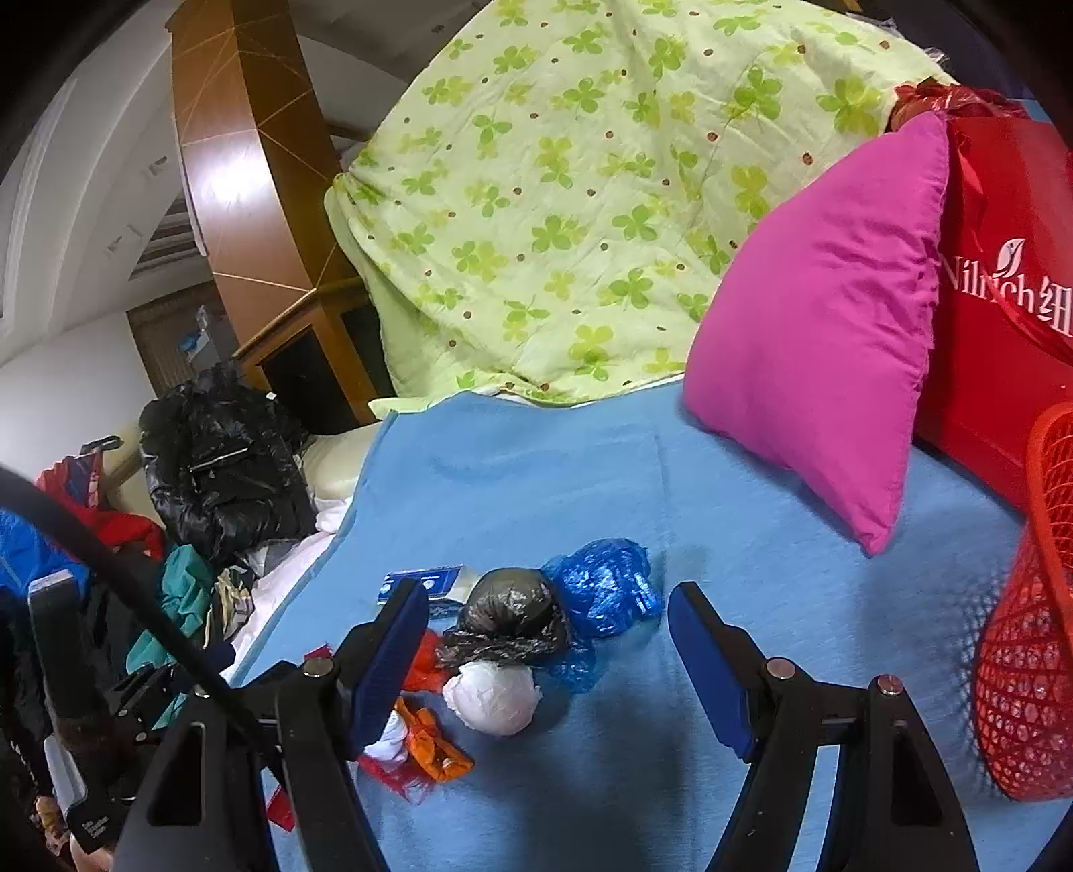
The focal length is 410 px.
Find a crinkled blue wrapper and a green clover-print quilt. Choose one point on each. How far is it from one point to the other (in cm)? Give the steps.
Crinkled blue wrapper: at (605, 588), depth ≈ 25.9 cm
Green clover-print quilt: at (542, 222), depth ≈ 84.9 cm
Gap in the image plane ≈ 67.1 cm
Depth gap = 84.9 − 25.9 = 59.0 cm
Straight-line distance = √(gap in the image plane² + depth gap²) = √(67.1² + 59.0²) = 89.3 cm
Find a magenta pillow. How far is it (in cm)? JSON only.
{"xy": [806, 364], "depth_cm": 27.3}
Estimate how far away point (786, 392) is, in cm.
29.6
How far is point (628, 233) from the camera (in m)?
0.817
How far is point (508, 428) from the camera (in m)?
0.679
